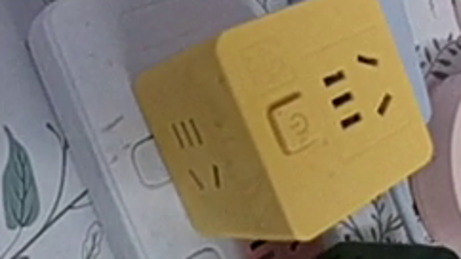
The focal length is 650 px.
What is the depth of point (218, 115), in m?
0.170
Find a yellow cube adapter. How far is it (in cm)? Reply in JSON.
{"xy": [284, 122], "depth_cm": 16.4}
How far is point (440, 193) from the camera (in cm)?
29.2
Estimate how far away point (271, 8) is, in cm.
27.3
